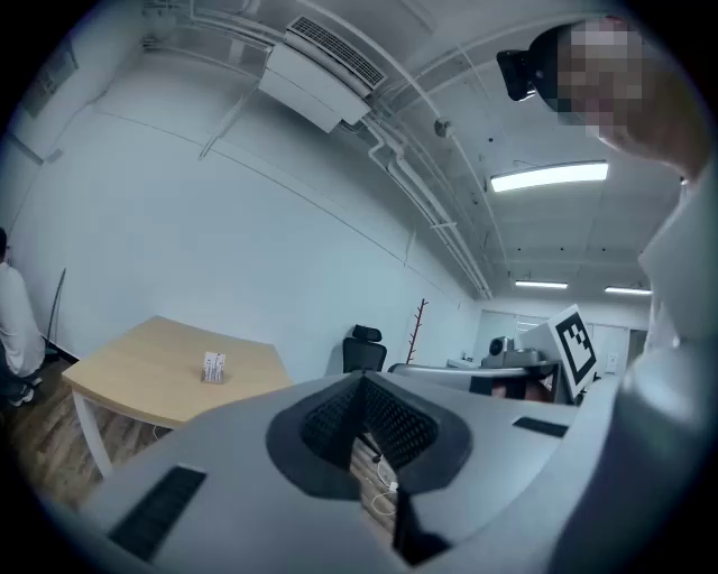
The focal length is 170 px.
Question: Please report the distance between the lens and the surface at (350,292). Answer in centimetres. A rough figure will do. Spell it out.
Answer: one hundred eighty-seven centimetres

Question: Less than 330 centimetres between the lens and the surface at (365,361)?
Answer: yes

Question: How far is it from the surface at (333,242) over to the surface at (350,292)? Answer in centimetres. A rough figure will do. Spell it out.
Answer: fifty-seven centimetres

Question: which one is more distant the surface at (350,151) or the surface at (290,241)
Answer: the surface at (350,151)

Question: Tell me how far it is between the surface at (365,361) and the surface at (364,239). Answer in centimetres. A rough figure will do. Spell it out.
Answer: one hundred thirty-eight centimetres

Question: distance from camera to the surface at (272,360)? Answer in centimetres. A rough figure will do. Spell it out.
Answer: one hundred six centimetres

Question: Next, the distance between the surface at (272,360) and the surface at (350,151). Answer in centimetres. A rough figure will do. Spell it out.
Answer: two hundred thirty-six centimetres

